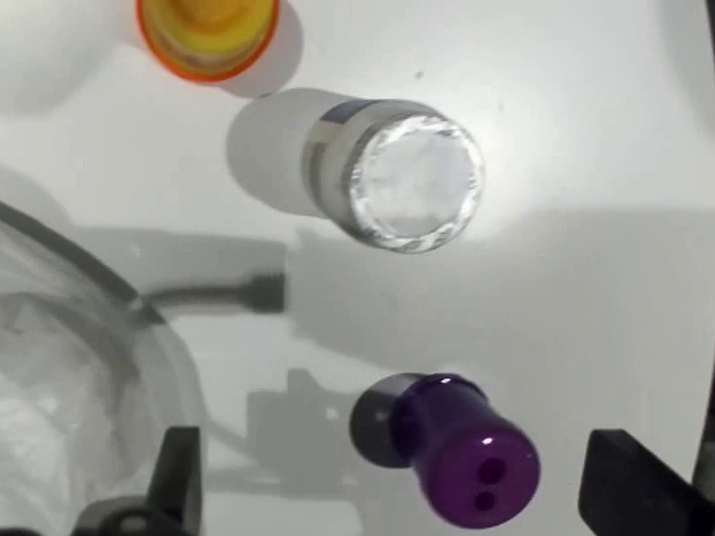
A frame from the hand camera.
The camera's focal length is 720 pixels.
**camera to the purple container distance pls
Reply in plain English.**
The picture puts the purple container at a depth of 26 cm.

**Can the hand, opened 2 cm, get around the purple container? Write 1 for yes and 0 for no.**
0

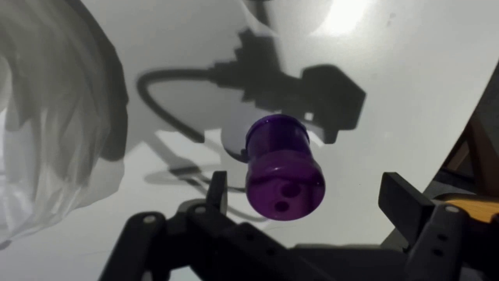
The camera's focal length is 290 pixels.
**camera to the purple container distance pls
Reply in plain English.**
The picture puts the purple container at a depth of 15 cm.

